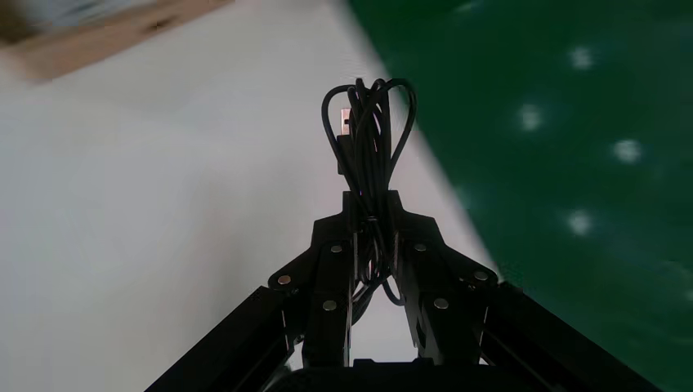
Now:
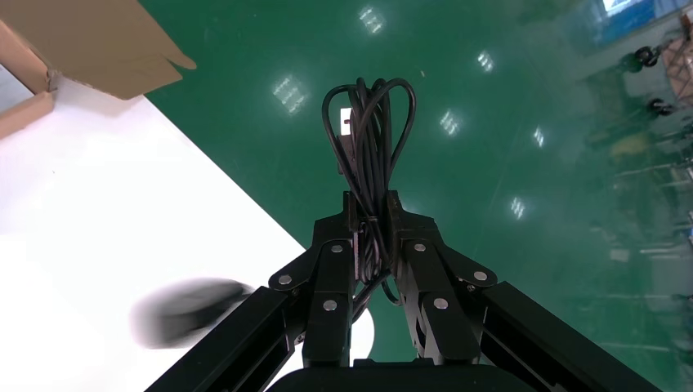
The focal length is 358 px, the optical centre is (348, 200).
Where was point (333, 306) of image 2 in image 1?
on the gripper
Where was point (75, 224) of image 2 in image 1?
[249, 137]
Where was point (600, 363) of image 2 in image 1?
on the gripper
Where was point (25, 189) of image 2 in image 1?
[210, 88]
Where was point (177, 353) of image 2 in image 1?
hidden
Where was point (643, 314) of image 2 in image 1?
out of view
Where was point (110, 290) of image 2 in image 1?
[272, 217]
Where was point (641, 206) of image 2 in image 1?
out of view
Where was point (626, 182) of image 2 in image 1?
out of view
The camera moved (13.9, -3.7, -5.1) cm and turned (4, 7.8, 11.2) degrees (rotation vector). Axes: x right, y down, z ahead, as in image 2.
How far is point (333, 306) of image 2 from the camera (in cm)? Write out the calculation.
In image 1: it moves with the camera, so can't triangulate
Estimated depth ~ 8.8 cm
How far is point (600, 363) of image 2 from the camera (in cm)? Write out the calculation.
In image 1: it moves with the camera, so can't triangulate
Estimated depth ~ 7.2 cm
